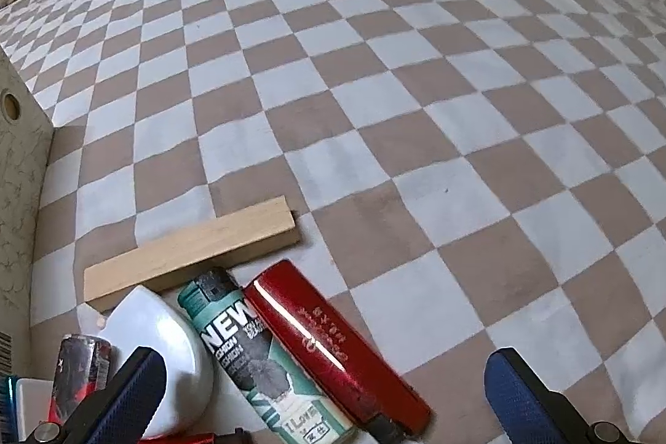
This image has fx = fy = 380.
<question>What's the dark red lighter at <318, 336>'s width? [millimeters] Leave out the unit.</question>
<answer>22</answer>
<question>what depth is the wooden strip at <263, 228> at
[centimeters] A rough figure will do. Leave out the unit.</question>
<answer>15</answer>
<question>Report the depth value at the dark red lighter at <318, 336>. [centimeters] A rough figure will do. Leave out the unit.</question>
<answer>13</answer>
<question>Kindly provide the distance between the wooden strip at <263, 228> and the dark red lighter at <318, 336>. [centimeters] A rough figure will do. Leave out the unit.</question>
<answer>5</answer>
